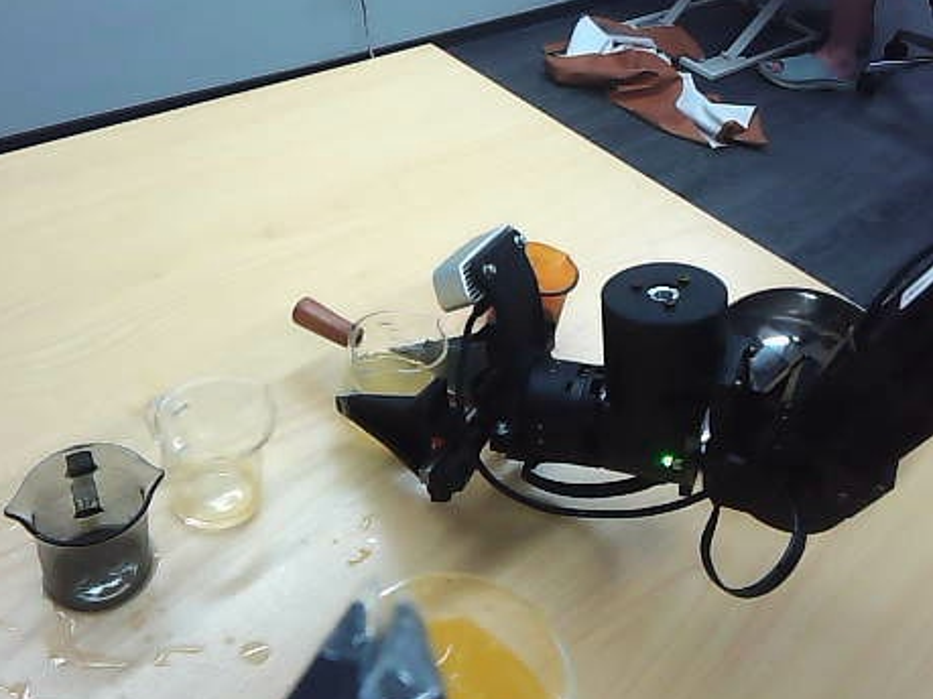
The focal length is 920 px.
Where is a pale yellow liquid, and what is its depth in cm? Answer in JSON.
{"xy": [214, 492], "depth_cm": 51.6}
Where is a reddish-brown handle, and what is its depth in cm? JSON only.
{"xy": [314, 315], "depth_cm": 58.9}
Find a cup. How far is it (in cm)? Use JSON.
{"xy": [214, 423], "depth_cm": 55.4}
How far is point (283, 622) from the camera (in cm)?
46.3
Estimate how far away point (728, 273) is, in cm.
76.4
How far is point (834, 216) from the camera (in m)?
2.451
